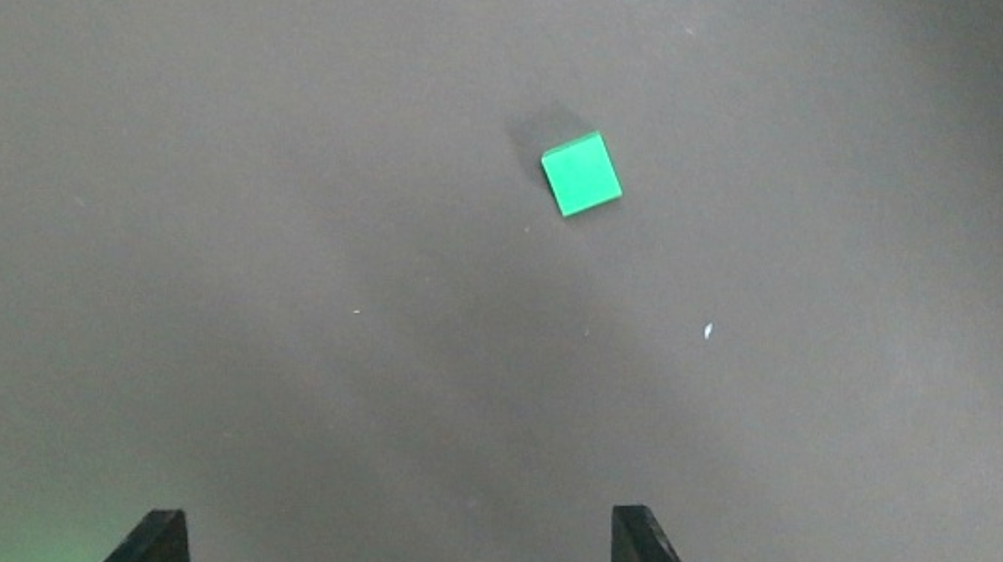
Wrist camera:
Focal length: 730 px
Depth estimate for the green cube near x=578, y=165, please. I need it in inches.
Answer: 16.1 inches
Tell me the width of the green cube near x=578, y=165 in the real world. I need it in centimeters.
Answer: 3.4 centimeters
